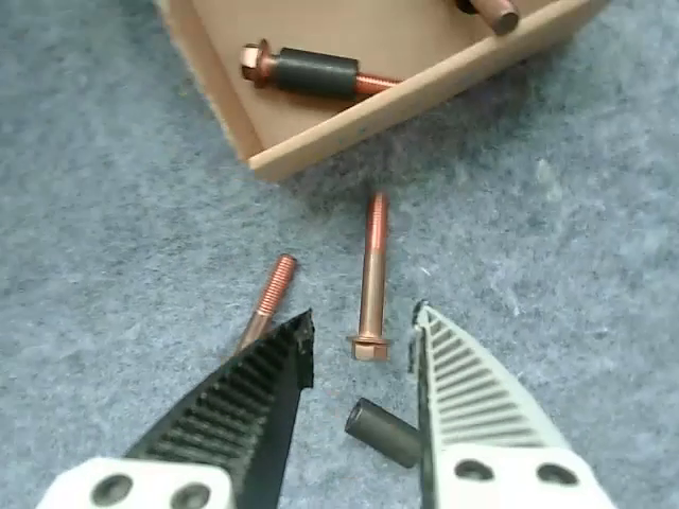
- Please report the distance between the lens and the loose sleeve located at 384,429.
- Roughly 21.5 centimetres.
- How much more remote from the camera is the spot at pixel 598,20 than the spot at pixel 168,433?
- Roughly 12.4 centimetres.
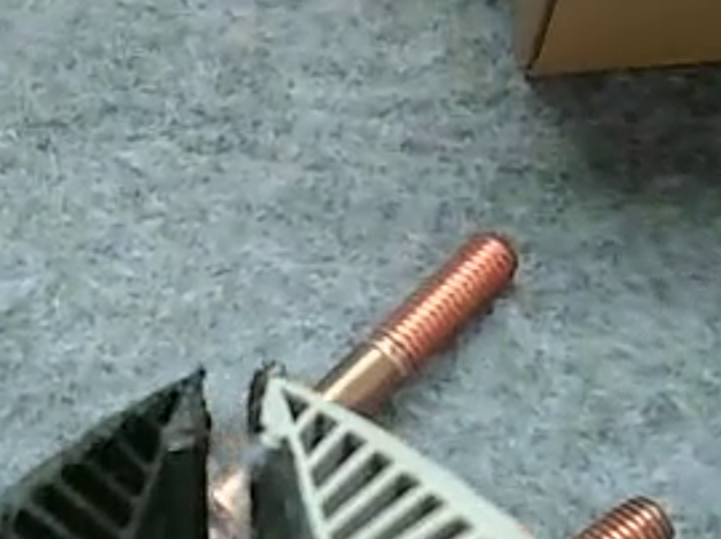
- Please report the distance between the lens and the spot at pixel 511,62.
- Roughly 22.4 centimetres.
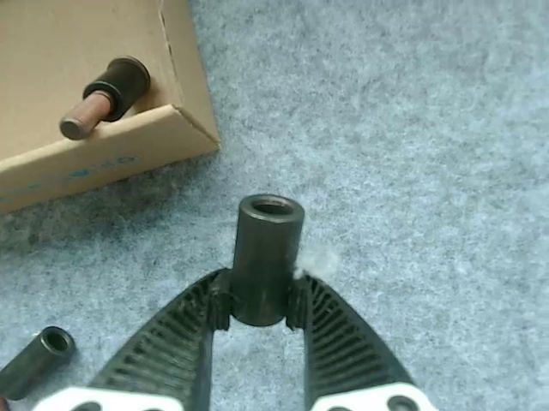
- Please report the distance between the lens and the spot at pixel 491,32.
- Roughly 17.8 centimetres.
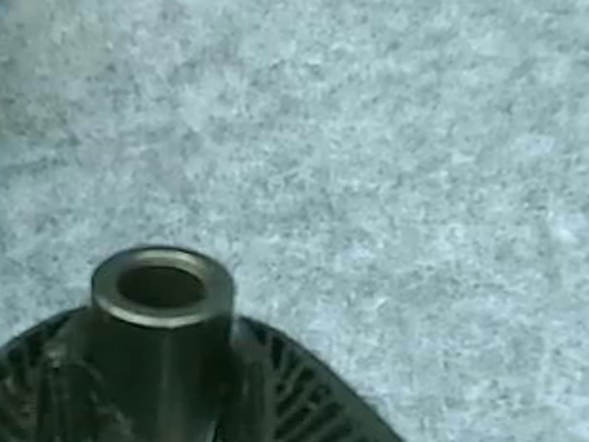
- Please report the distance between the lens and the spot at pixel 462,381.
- Roughly 16.9 centimetres.
